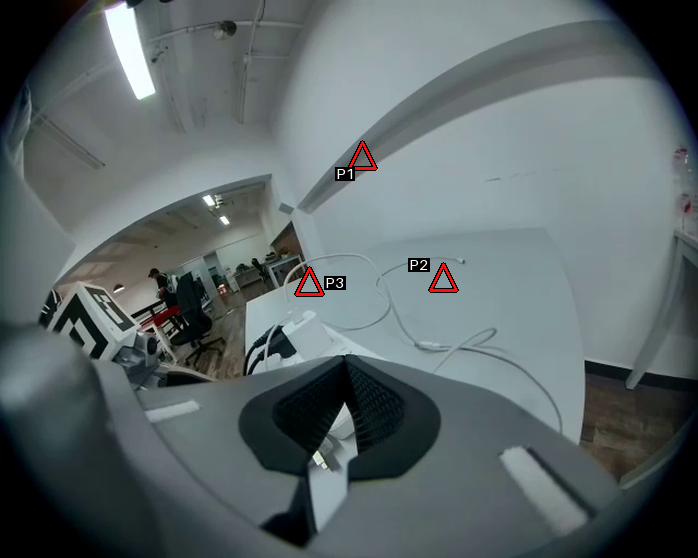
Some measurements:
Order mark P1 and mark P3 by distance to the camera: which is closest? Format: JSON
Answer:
{"result": "mark P3"}
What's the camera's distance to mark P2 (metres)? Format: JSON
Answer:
{"result_m": 0.377}
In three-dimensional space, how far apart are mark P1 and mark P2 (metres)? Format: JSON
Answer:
{"result_m": 1.225}
